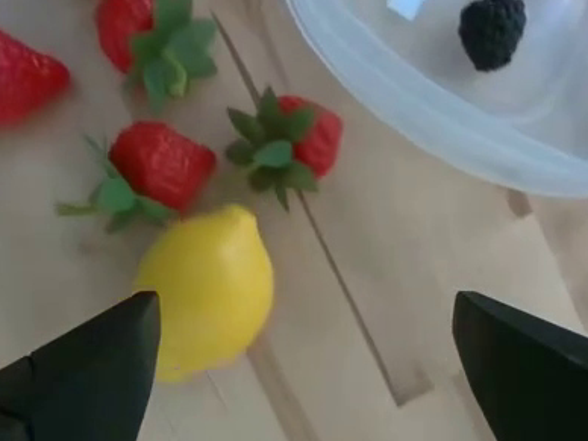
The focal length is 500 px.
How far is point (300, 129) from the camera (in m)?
0.159
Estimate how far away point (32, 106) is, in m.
0.160
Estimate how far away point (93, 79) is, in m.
0.177
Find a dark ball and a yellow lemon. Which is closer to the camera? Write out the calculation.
Dark ball: at (493, 29), depth ≈ 17.8 cm
Yellow lemon: at (205, 291), depth ≈ 14.9 cm
Comparison: 14.9 < 17.8
Closer: yellow lemon
